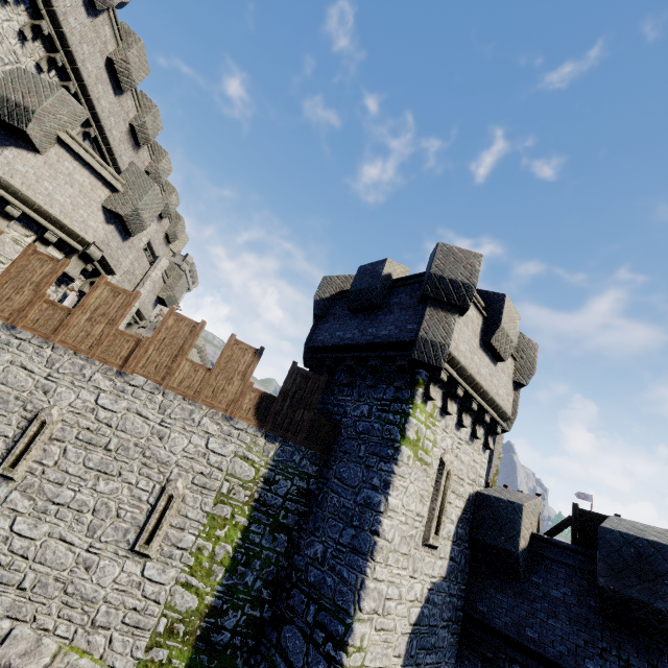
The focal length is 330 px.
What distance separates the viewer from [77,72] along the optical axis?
12.7 meters

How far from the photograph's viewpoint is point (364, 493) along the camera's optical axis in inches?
323

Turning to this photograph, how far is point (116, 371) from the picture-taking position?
893cm

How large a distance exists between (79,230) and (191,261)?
188 feet

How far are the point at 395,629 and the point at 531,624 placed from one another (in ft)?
12.5

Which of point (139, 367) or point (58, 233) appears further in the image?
point (58, 233)

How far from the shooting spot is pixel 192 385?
9.30m

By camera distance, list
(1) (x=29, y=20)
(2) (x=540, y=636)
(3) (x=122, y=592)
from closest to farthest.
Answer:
1. (3) (x=122, y=592)
2. (2) (x=540, y=636)
3. (1) (x=29, y=20)

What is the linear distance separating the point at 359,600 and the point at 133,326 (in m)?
16.5

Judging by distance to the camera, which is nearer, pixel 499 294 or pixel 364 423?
pixel 364 423

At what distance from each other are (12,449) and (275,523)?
21.2 feet

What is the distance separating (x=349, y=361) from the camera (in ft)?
35.2

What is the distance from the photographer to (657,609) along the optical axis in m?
6.87

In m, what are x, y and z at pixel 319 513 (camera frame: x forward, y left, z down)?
(8.77, 0.37, 4.70)

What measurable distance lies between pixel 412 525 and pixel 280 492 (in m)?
3.52

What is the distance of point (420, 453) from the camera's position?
340 inches

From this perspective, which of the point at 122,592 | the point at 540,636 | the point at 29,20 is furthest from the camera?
the point at 29,20

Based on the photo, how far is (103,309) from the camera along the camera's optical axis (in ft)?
30.6

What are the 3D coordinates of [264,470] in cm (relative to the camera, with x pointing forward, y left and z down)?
(912, 189, 372)

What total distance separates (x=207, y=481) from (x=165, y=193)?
806 inches

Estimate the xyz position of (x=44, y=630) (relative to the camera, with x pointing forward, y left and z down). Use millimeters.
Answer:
(7020, 6087, 6241)

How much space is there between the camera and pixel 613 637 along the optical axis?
7508 mm

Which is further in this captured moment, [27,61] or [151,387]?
[27,61]
